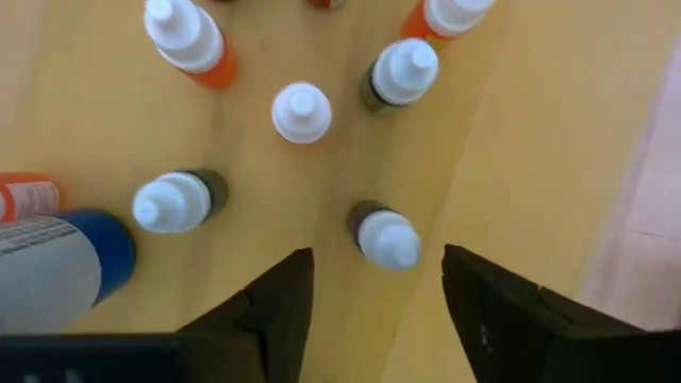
grip width for the white cap at column 301, row 106	1.6 centimetres.
measured distance the small bottle at column 185, row 33 to the white cap at column 301, row 106	3.4 centimetres.
